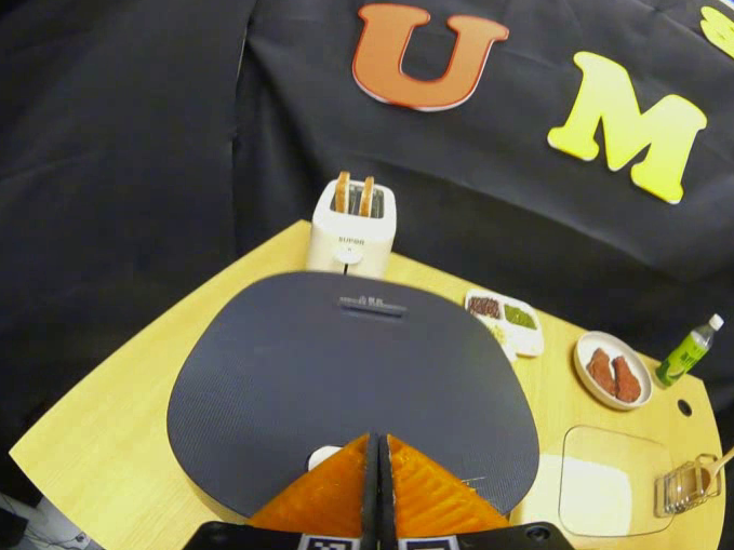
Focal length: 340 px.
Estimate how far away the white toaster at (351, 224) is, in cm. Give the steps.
Real size ≈ 10.8 cm
Opposite edges: (312, 219), (395, 231)
Size in pixels = √((395 − 312)² + (231 − 219)²) = 84 px
Distance = focal length × real size ÷ size in pixels = 340 × 10.8 ÷ 84 = 43.7 cm
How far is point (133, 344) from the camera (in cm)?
34.5
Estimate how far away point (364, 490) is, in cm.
9.9
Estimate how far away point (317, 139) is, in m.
0.661
